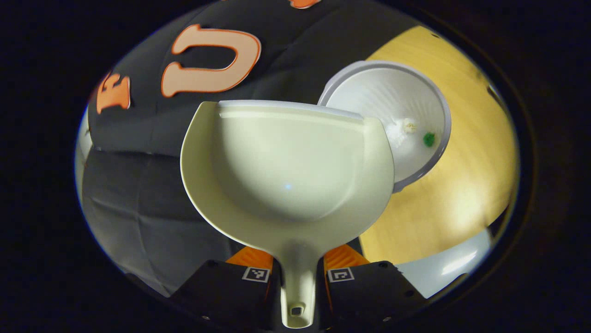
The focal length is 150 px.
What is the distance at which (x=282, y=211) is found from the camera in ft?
0.456

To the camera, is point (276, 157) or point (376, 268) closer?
point (376, 268)

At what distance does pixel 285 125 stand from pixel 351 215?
4.69 inches

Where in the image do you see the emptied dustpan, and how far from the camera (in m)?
(286, 170), 0.145 m

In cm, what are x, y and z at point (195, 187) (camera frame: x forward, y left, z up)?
(10.4, 8.5, -1.8)

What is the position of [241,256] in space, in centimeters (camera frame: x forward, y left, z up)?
(8.3, 3.9, -7.1)

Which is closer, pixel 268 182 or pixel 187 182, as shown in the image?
pixel 187 182

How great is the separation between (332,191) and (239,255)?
11.0cm

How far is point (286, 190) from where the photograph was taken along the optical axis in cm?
14.4

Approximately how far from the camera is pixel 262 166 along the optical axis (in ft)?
0.473

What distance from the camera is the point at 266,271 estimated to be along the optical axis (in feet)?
0.211

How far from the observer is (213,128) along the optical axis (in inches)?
5.49

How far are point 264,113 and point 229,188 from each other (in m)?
0.094

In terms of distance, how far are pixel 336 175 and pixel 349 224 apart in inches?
2.28

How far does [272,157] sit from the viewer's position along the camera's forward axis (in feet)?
0.475

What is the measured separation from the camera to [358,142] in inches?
5.93

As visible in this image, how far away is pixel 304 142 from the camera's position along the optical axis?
147 mm

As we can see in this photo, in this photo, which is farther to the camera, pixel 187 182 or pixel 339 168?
pixel 339 168
